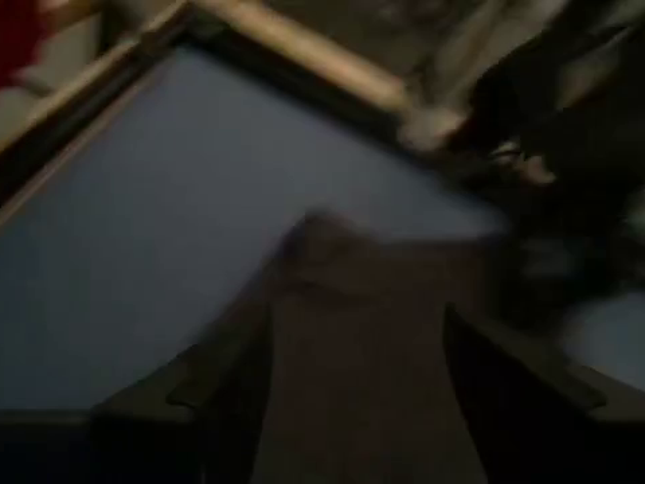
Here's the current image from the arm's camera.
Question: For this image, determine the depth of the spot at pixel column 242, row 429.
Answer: 0.077 m

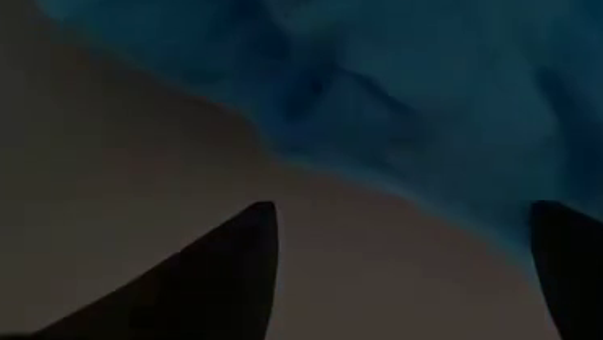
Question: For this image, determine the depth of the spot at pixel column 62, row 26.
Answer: 0.116 m

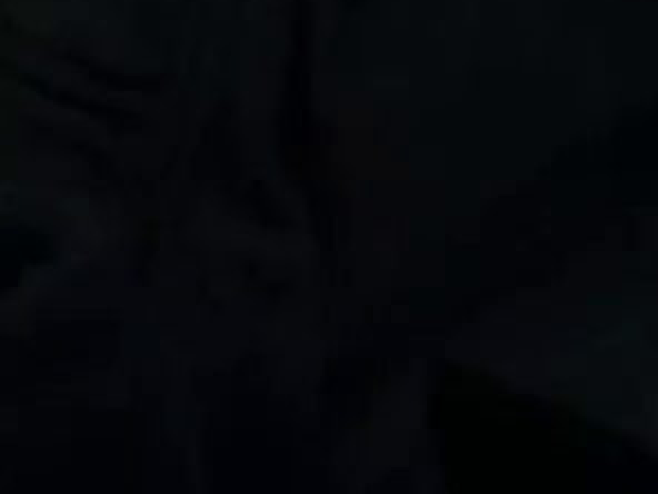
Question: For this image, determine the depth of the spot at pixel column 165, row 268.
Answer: 0.156 m

